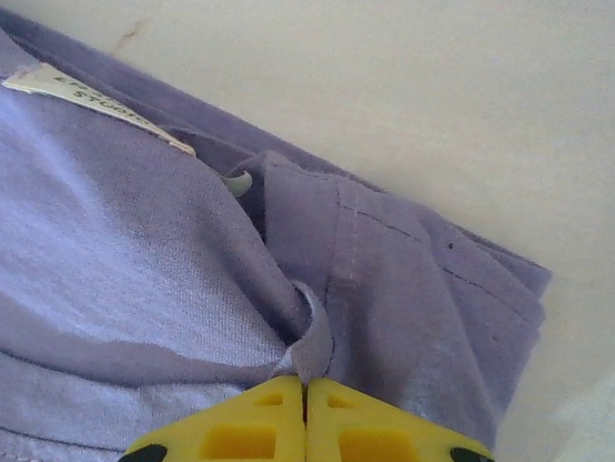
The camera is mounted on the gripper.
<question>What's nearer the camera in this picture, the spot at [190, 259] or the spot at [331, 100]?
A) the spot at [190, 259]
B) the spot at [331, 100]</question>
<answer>A)</answer>
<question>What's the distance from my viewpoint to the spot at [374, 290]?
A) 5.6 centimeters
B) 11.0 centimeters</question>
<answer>B)</answer>
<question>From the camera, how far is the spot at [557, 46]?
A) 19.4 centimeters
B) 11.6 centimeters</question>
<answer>B)</answer>
